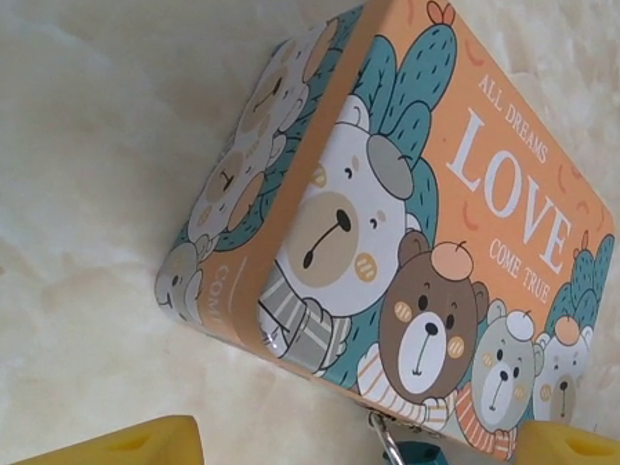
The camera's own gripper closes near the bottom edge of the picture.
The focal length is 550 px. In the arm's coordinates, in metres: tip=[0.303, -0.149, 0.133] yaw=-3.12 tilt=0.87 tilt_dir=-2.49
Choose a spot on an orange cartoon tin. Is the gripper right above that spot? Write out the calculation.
Orange cartoon tin: pixel (395, 238)
Where the gripper would land: (111, 353)
Offset right in the image ≈ 0.056 m
Offset up in the image ≈ 0.039 m
Image right, in the arm's axes = (cos(yaw), sin(yaw)) = (cos(-3.12), sin(-3.12)) = (-1.000, -0.022)
Image up, in the arm's axes = (-sin(yaw), cos(yaw)) = (0.022, -1.000)
Move = offset right × image right + offset up × image up = 0.056 × (-1.000, -0.022) + 0.039 × (0.022, -1.000) = (-0.055, -0.040) m
New position = tip + move = (0.303, -0.149) + (-0.055, -0.040) = (0.248, -0.189) m
Distance to move = √((-0.055)² + (-0.040)²) = 0.068 m
Lined up (within 0.02 m)? 0.068 ≥ 0.02, so no
